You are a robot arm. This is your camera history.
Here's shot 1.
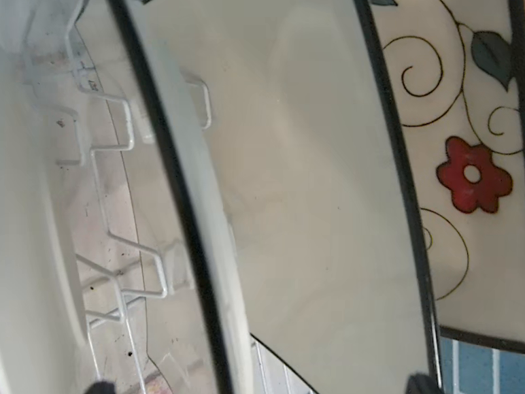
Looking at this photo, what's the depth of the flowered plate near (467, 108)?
0.232 m
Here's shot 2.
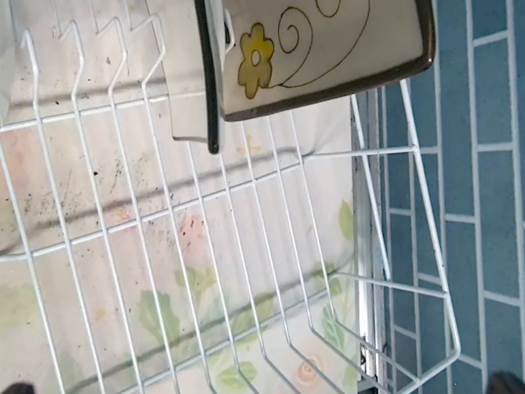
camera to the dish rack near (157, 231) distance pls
0.379 m
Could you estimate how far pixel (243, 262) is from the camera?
0.417 m
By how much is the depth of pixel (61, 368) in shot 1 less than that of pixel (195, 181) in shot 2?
0.234 m
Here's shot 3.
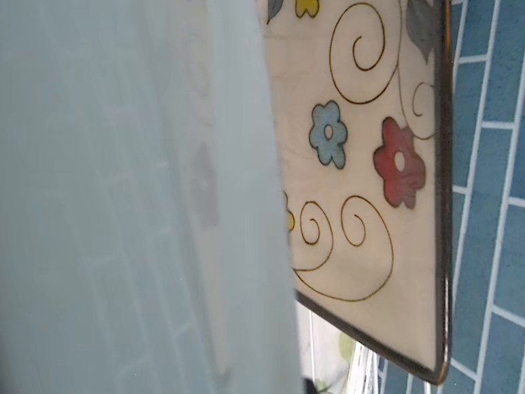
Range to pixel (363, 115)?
0.229 m
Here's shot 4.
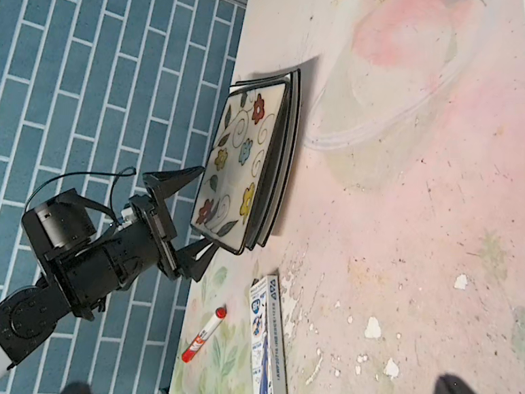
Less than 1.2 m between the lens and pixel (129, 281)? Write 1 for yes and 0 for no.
1
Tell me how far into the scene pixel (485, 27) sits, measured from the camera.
0.359 m
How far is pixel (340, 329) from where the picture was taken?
0.462 m
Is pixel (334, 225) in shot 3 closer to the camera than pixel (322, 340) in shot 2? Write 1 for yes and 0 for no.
1
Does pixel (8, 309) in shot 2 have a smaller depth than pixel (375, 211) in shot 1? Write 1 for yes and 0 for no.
0
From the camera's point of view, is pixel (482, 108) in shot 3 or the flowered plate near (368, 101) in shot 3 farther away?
pixel (482, 108) in shot 3
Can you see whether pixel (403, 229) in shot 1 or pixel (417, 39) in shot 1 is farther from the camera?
pixel (417, 39) in shot 1
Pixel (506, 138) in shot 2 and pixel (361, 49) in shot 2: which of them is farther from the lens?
pixel (506, 138) in shot 2
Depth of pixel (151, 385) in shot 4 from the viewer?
0.887 m
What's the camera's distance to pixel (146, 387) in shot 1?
0.358 m
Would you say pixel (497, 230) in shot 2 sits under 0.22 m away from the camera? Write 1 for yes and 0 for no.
0
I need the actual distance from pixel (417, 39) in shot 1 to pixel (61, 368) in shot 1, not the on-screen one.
0.215 m
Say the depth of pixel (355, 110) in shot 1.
0.148 m
